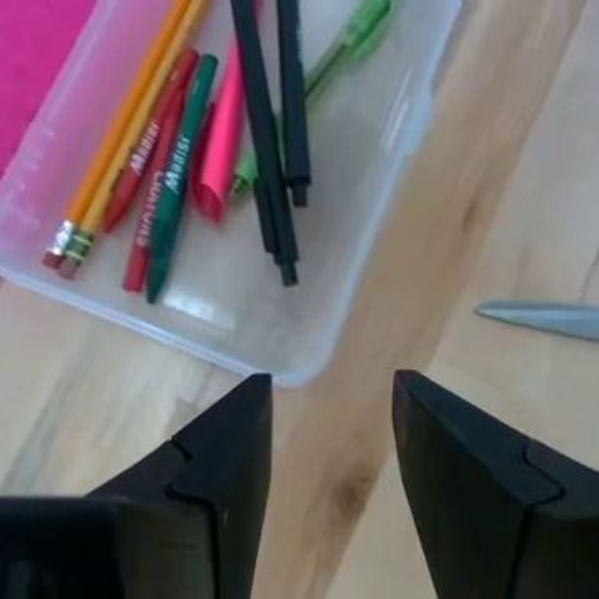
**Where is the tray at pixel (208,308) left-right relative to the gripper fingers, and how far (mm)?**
Just about 42 millimeters left.

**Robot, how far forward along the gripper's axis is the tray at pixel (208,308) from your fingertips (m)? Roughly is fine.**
Estimated 0.11 meters.

